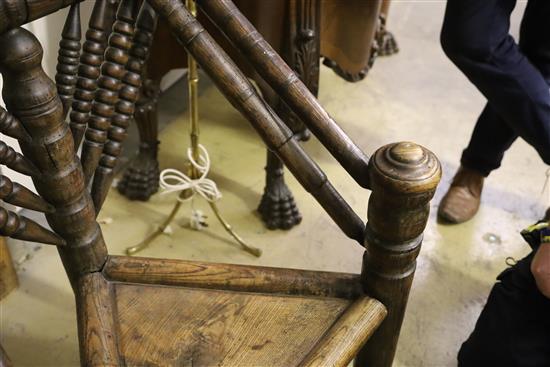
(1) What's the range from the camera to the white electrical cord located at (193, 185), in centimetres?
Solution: 187.8 cm.
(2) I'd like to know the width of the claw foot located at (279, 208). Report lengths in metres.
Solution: 0.091 m.
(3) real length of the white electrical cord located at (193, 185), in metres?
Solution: 0.160 m.
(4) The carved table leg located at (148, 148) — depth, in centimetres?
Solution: 202.1 cm.
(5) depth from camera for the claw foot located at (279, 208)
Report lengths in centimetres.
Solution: 197.9 cm.
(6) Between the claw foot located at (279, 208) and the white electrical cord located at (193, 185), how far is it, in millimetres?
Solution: 200 mm.
